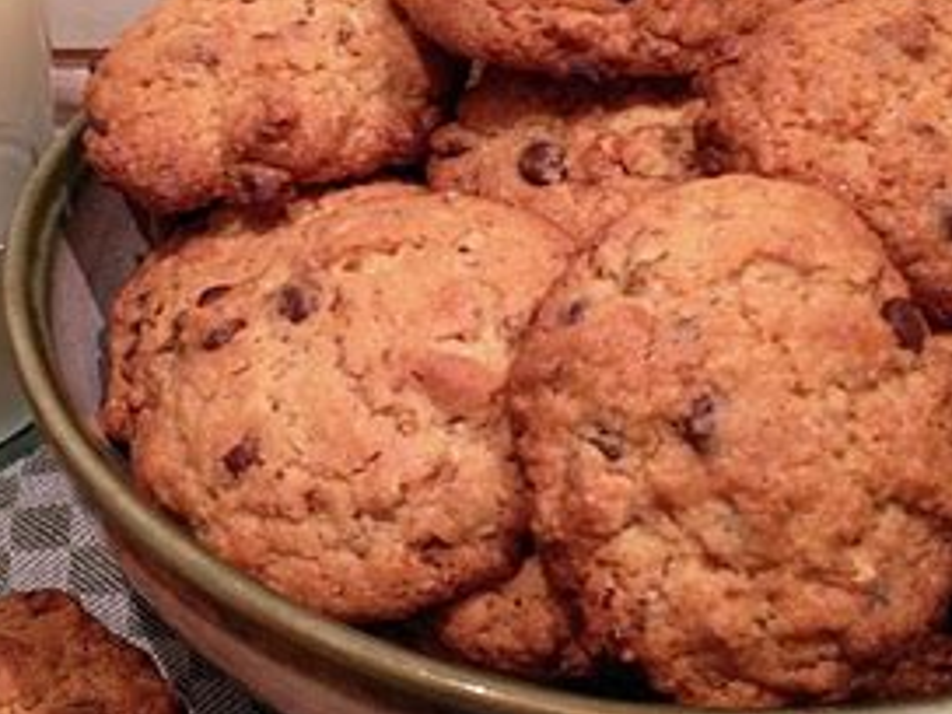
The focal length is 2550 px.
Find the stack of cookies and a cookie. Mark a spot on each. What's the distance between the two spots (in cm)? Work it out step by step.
Stack of cookies: pixel (652, 295), depth ≈ 35.5 cm
Cookie: pixel (743, 442), depth ≈ 34.6 cm
Difference across the image ≈ 2.3 cm
Depth difference = 35.5 − 34.6 = 0.9 cm
Distance = √(difference across the image² + depth difference²) = √(2.3² + 0.9²) = 2.5 cm
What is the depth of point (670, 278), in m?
0.356
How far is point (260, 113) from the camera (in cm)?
40.2
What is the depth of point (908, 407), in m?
0.350
